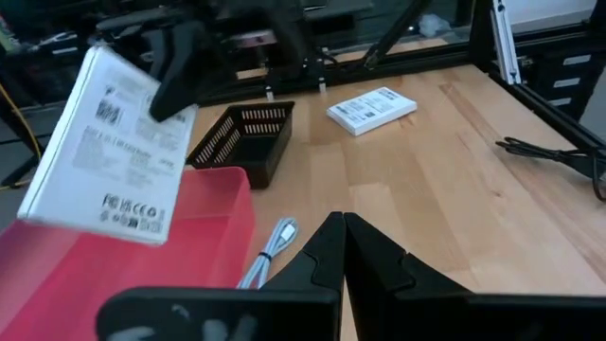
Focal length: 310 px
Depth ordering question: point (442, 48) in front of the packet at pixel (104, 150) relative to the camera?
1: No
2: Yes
1
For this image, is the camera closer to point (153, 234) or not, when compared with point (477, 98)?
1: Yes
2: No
1
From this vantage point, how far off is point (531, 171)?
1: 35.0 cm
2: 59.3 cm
1
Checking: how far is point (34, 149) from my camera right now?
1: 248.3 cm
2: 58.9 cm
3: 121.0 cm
1
